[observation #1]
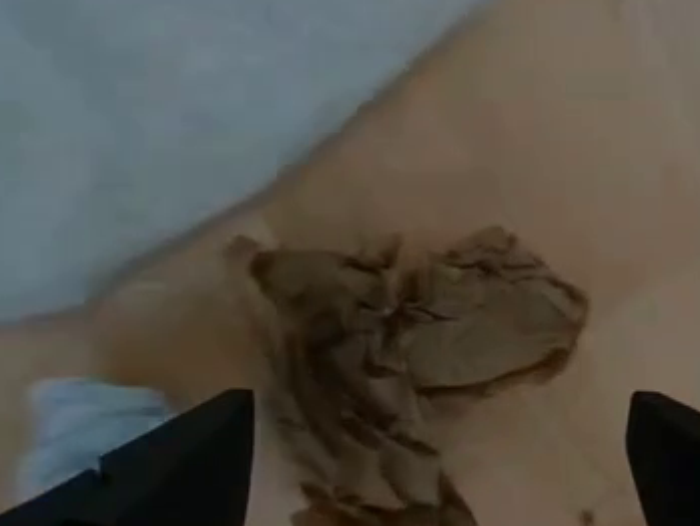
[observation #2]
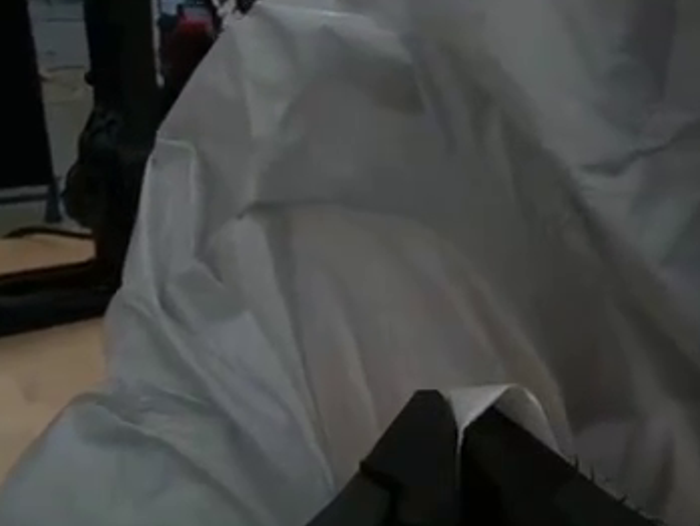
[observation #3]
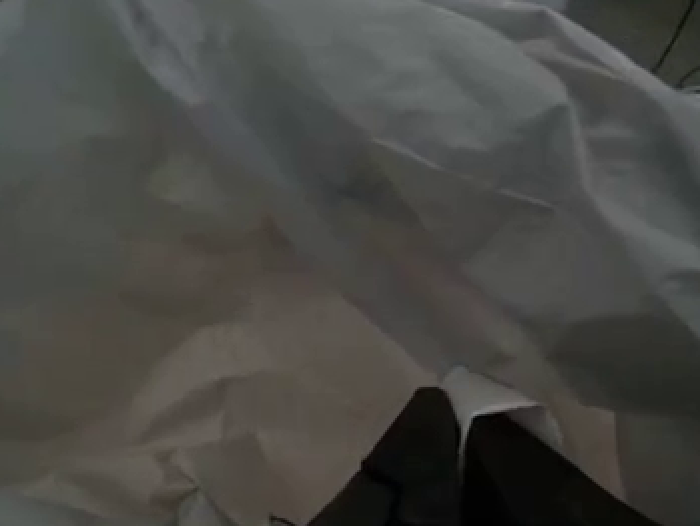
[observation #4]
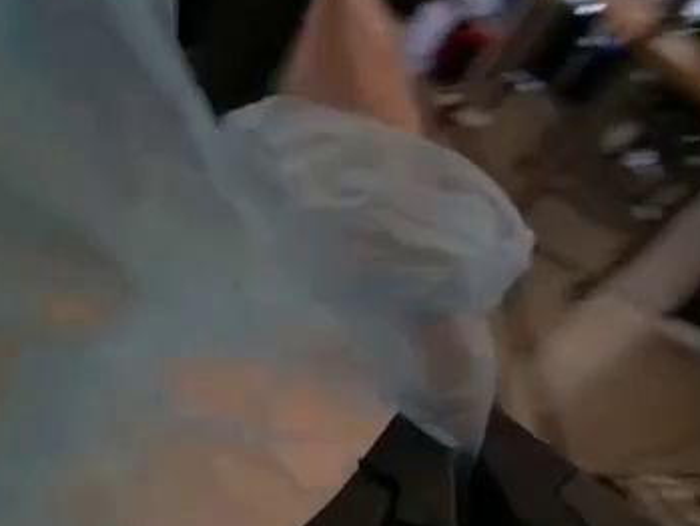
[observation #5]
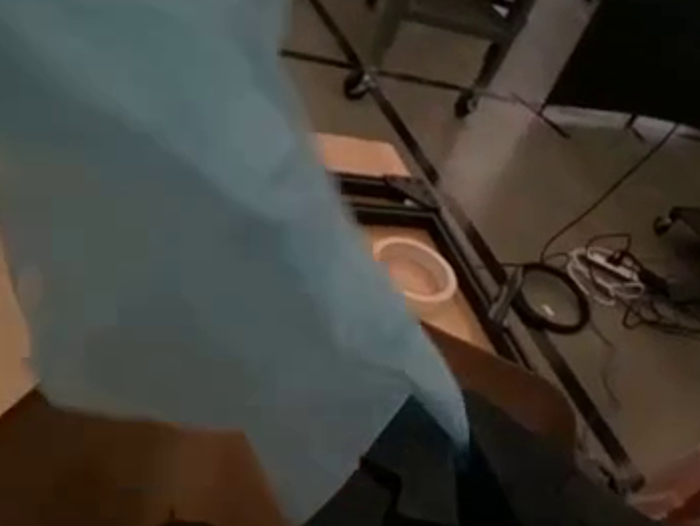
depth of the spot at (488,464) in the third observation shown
approximately 7.5 cm
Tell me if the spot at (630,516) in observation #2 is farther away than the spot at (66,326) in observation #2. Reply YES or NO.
NO
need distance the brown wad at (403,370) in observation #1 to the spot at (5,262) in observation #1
approximately 7.5 cm
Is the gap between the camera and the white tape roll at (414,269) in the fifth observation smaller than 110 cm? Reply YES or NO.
YES
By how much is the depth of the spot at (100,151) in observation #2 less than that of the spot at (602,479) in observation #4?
140.4 cm
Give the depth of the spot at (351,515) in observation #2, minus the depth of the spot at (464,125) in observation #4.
-337.9 cm
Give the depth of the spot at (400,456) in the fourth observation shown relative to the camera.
approximately 7.7 cm
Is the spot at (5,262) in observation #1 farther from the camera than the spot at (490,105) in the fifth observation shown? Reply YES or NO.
NO
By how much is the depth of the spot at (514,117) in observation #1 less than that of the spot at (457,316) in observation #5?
55.5 cm
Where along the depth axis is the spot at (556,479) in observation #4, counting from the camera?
approximately 7.0 cm
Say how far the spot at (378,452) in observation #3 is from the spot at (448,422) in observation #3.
approximately 1.4 cm
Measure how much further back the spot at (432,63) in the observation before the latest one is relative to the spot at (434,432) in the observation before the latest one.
approximately 347.6 cm
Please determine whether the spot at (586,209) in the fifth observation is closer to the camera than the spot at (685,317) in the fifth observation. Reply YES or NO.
NO
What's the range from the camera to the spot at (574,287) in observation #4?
approximately 282.7 cm
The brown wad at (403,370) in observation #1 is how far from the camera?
approximately 12.0 cm
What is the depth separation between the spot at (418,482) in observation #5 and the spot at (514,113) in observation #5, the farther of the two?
approximately 313.0 cm
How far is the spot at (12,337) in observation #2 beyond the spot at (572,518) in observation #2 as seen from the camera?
approximately 49.5 cm
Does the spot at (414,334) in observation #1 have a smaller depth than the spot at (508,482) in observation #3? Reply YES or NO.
NO
